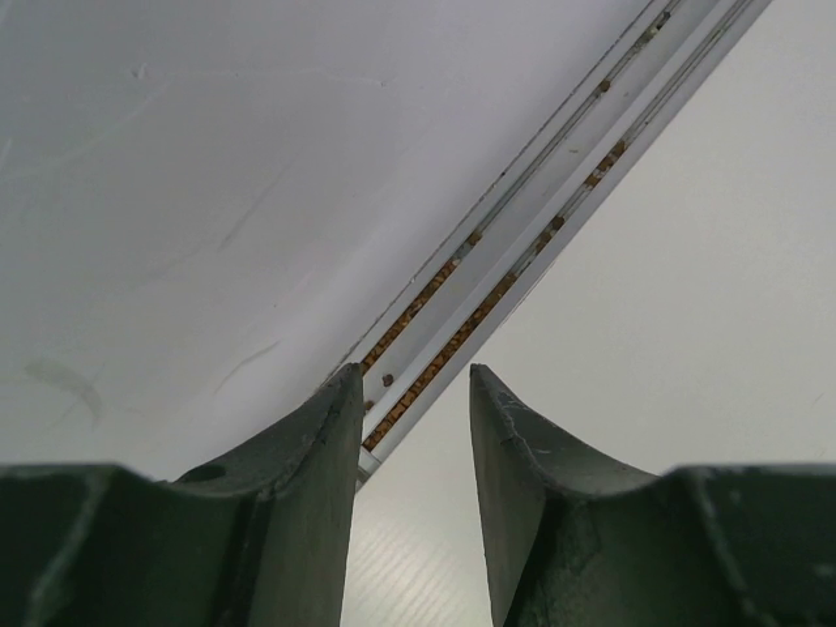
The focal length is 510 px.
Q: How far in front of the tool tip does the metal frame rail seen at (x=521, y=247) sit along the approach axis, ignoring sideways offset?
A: 18.2 cm
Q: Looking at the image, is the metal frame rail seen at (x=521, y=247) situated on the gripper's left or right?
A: Right
